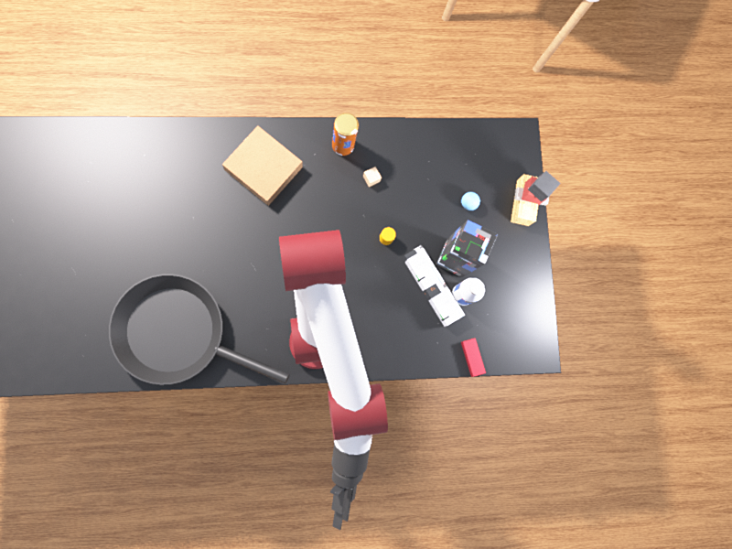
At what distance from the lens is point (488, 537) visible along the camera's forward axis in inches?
76.75

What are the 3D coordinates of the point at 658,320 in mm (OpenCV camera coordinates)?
(1017, 161, 2124)

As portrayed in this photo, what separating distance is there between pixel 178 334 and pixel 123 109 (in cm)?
104.9

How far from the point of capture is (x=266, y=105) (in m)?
2.104

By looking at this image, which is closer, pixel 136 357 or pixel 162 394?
pixel 136 357

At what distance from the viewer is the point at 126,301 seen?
4.394ft

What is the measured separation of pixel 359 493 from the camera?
1931 mm

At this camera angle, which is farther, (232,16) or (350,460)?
(232,16)

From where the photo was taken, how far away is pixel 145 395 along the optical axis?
75.30 inches

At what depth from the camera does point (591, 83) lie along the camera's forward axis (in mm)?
2244

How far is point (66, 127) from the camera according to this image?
4.649 feet

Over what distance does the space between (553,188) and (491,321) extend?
1.103ft

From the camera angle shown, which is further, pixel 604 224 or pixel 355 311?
pixel 604 224

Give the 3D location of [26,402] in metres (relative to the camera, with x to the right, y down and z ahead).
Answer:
(-1.041, 0.392, 1.874)

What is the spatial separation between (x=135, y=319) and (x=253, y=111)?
99.8 centimetres

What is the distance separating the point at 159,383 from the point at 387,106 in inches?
50.70

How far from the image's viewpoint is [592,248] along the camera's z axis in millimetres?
2142
